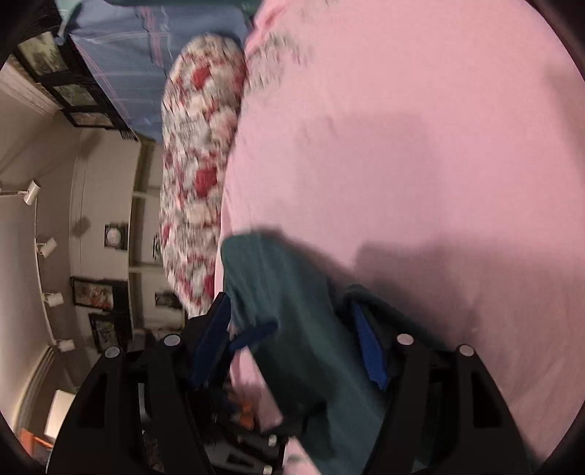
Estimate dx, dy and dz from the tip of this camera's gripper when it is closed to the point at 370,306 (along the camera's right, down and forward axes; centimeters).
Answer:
(4.2, 0.0, -1.9)

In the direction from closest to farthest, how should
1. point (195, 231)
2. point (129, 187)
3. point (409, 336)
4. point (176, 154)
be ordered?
1. point (409, 336)
2. point (195, 231)
3. point (176, 154)
4. point (129, 187)

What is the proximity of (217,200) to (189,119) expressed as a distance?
0.228m

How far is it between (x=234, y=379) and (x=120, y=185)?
92.65 inches

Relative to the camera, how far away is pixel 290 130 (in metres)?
0.244

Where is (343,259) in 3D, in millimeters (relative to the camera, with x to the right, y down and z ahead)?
(39, 15, 157)

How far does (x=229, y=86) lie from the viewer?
17.74 inches

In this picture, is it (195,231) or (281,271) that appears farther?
(195,231)

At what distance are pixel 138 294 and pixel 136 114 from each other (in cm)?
191.0

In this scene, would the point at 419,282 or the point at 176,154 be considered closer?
the point at 419,282

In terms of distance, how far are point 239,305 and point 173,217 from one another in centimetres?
42.7

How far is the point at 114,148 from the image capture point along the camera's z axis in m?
1.687

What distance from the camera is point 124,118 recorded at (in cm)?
99.9

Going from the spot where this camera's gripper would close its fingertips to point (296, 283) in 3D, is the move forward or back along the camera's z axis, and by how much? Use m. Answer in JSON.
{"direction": "forward", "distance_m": 0.046}

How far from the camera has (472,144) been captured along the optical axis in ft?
0.244

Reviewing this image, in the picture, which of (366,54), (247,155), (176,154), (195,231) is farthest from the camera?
(176,154)

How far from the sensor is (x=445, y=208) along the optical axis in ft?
0.300

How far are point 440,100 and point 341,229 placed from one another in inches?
4.47

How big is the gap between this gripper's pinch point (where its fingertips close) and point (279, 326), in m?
0.092

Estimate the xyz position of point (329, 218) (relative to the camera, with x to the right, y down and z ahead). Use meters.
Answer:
(0.032, -0.016, 0.176)

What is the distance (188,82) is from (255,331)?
59.2cm

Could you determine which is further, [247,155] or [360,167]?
[247,155]

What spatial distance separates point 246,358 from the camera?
297 mm

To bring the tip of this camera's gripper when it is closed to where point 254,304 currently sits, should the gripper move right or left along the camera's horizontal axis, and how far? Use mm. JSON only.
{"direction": "left", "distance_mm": 44}

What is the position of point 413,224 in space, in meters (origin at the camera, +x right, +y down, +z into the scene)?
(0.067, -0.007, 0.109)

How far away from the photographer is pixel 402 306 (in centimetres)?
10.9

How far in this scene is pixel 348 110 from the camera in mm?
157
